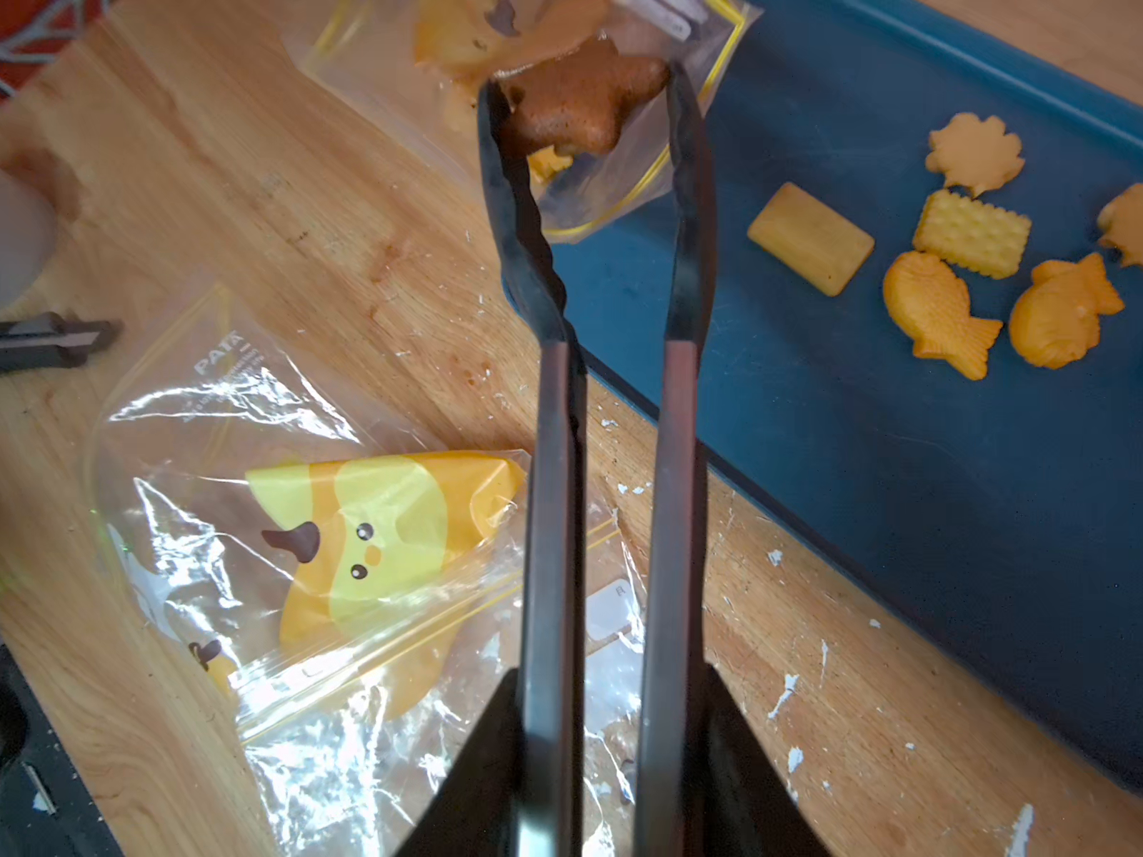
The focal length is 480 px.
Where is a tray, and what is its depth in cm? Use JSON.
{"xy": [904, 480], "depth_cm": 22.8}
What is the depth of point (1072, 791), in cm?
20.0
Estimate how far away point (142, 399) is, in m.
0.217
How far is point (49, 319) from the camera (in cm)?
28.9
